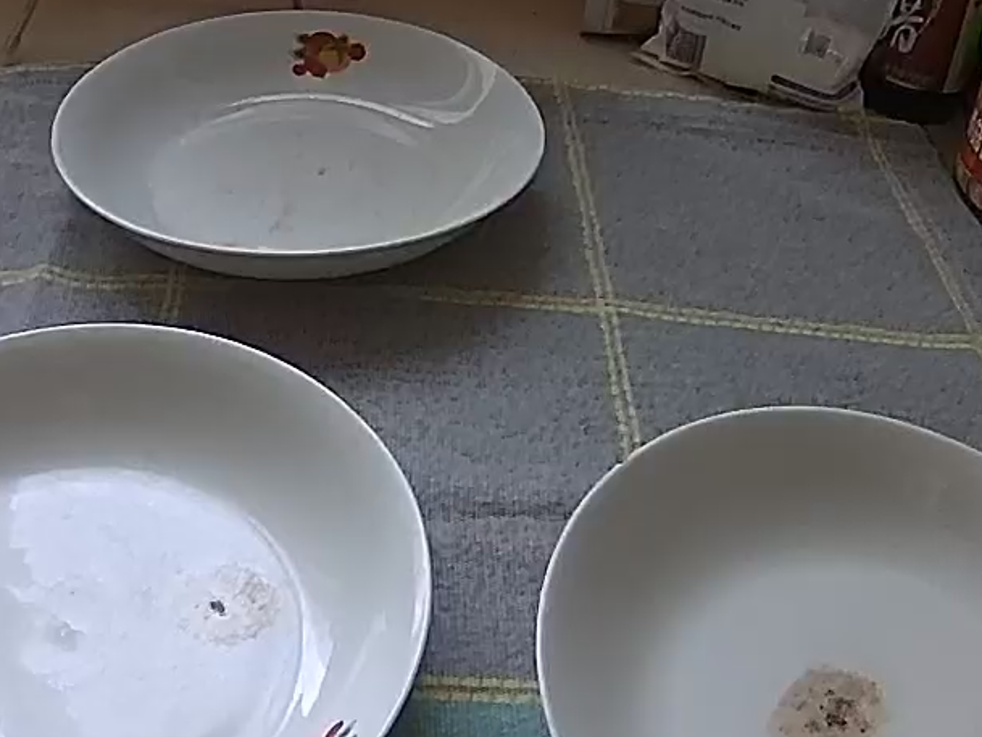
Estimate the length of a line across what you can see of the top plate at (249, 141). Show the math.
Real span: about 18.1 cm
Edges: (54, 144), (542, 144)
Apparent span = 542 - 54 = 488 px
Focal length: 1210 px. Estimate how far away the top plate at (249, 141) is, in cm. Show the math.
Depth = focal length * real span / apparent span = 1210 * 18.1 / 488 = 44.9 cm
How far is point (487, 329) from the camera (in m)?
0.398
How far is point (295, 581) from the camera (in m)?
0.316
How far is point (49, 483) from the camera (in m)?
0.339
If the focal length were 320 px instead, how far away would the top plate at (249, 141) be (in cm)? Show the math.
Depth = focal length * real span / apparent span = 320 * 18.1 / 488 = 11.9 cm
